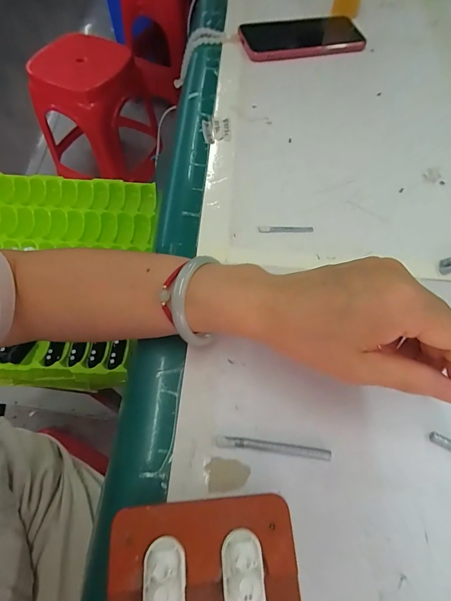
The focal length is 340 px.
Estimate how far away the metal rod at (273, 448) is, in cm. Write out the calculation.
Edge pixels: (214, 440), (331, 454)
Real size parallel to the image plane: about 7.7 cm
Size in pixels = sqrt((331 - 214)^2 + (454 - 440)^2) = 118 px
Distance = focal length * real size / size in pixels = 340 * 7.7 / 118 = 22.2 cm
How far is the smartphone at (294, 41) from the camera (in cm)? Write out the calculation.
Edge pixels: (242, 43), (362, 33)
Real size parallel to the image plane: about 15.9 cm
Size in pixels = sqrt((362 - 242)^2 + (43 - 33)^2) = 120 px
Distance = focal length * real size / size in pixels = 340 * 15.9 / 120 = 45.0 cm
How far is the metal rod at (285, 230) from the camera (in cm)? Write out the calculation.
Edge pixels: (258, 230), (313, 229)
Real size parallel to the image plane: about 5.0 cm
Size in pixels = sqrt((313 - 258)^2 + (230 - 229)^2) = 55 px
Distance = focal length * real size / size in pixels = 340 * 5.0 / 55 = 30.9 cm
